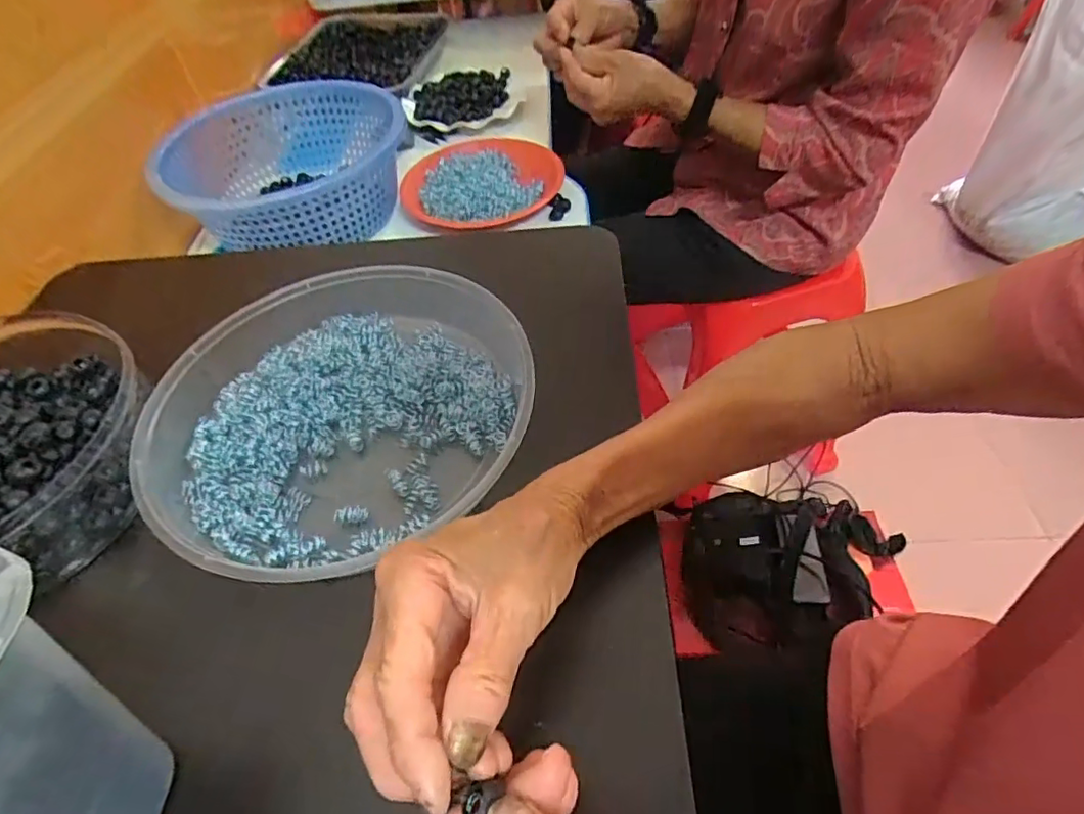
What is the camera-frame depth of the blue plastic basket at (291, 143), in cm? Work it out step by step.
Opposite edges: (145, 174), (396, 156)
Actual size across the line of sight ≈ 29.4 cm
Apparent size = √((396 - 145)² + (174 - 156)²) = 252 px
Focal length ≈ 600 px
Distance from the camera = focal length × actual size / apparent size = 600 × 29.4 / 252 = 70.0 cm
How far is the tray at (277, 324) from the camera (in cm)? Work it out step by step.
Opposite edges: (137, 420), (529, 418)
Actual size across the line of sight ≈ 24.9 cm
Apparent size = √((529 - 137)² + (420 - 418)²) = 392 px
Distance from the camera = focal length × actual size / apparent size = 600 × 24.9 / 392 = 38.1 cm
